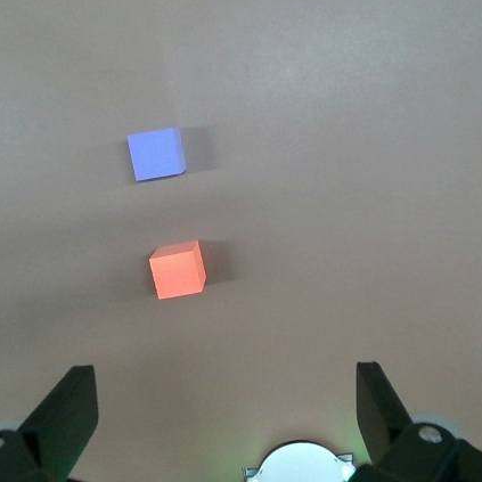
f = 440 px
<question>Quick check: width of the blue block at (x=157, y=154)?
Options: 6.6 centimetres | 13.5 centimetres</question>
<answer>6.6 centimetres</answer>
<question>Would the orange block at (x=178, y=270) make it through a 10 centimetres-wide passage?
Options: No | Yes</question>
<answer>Yes</answer>
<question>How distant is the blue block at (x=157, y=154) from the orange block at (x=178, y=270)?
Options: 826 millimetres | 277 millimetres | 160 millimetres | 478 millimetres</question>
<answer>160 millimetres</answer>
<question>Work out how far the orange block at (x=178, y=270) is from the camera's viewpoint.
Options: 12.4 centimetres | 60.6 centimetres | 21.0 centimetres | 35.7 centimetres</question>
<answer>60.6 centimetres</answer>
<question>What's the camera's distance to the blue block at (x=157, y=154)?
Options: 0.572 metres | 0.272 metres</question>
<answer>0.572 metres</answer>
